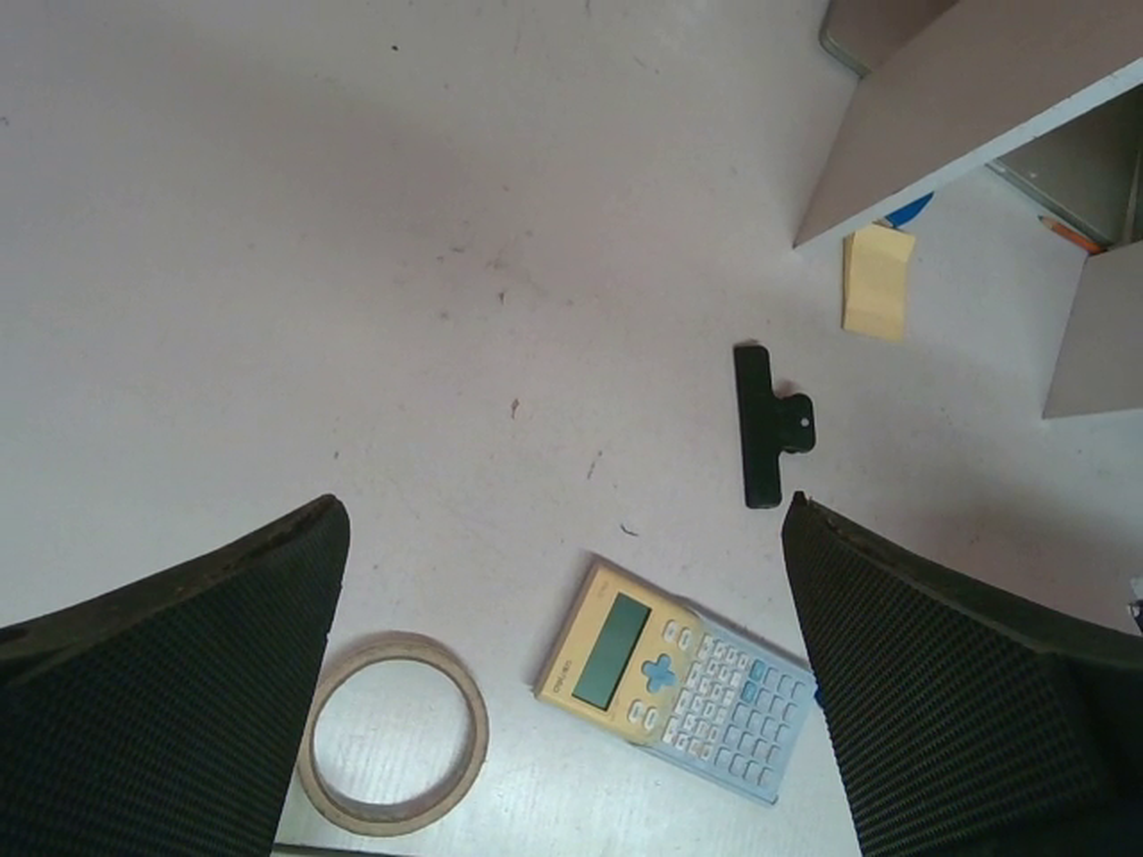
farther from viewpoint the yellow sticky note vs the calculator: the yellow sticky note
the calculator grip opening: 8.1cm
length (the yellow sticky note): 7.3cm
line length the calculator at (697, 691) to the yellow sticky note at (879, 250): 31.5cm
